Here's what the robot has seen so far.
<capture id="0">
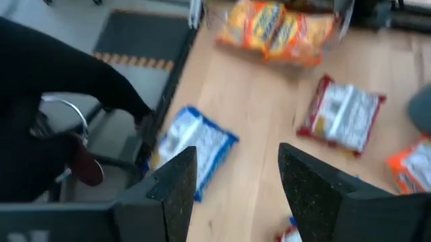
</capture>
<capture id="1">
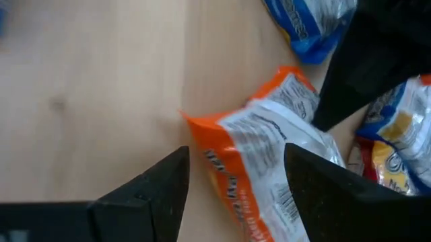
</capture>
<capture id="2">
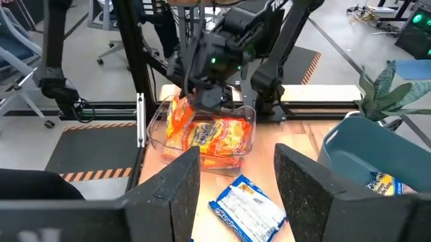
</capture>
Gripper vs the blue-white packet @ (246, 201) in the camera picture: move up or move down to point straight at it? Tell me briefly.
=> Needs to go down.
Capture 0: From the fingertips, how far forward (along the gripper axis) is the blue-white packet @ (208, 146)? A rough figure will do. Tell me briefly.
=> Roughly 21 cm.
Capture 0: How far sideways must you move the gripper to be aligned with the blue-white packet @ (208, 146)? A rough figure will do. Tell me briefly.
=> That's 2 cm left.
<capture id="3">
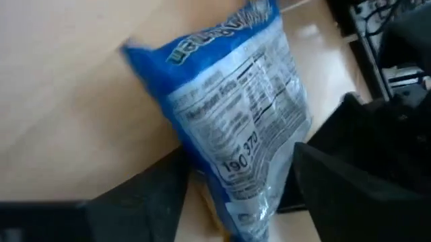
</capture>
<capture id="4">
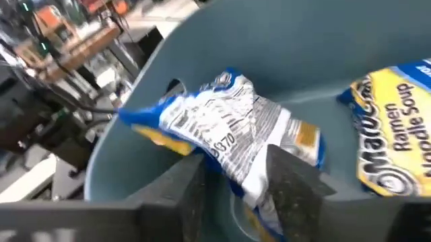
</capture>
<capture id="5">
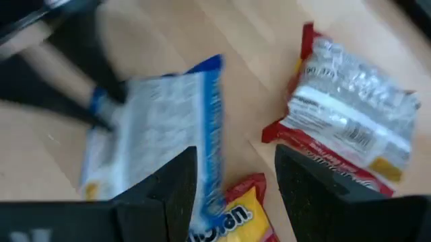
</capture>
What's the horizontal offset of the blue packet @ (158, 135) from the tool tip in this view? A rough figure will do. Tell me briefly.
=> It comes to 6 cm left.
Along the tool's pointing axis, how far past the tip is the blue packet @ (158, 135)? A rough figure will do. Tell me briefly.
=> Close to 8 cm.
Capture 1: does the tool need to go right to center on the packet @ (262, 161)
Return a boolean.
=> true
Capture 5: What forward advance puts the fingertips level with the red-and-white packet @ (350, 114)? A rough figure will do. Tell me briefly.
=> The red-and-white packet @ (350, 114): 6 cm.
